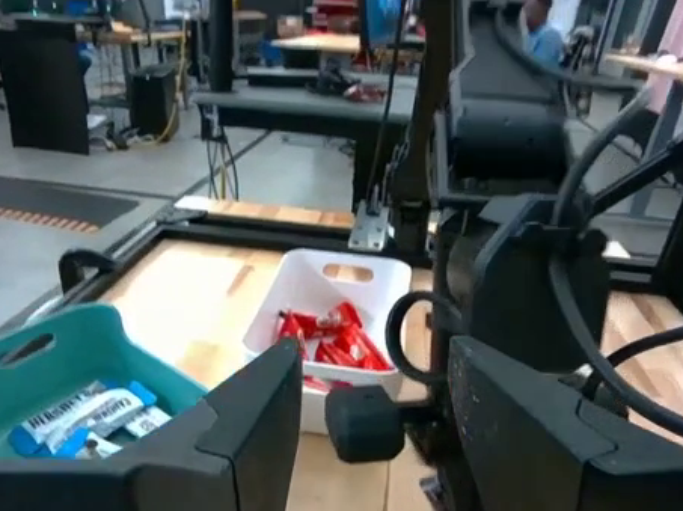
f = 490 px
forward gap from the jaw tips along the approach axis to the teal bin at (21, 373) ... 248 mm.
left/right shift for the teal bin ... 266 mm to the left.
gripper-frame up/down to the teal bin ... 159 mm down.
